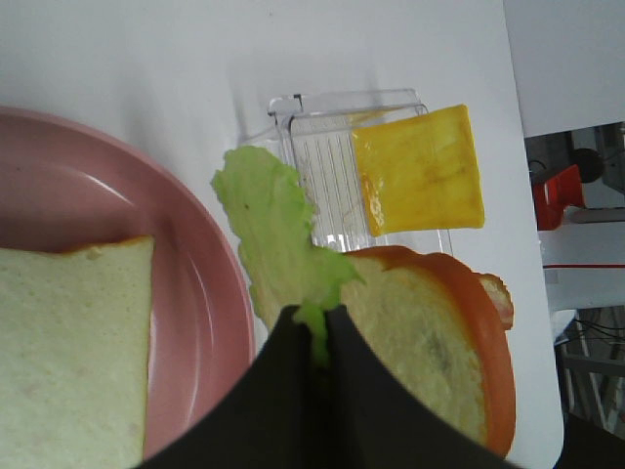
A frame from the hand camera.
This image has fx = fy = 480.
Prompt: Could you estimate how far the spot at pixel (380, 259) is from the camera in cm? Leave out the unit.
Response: 21.7

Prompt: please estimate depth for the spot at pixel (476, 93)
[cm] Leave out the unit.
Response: 49.0

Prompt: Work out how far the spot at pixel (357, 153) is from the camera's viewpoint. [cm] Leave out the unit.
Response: 35.0

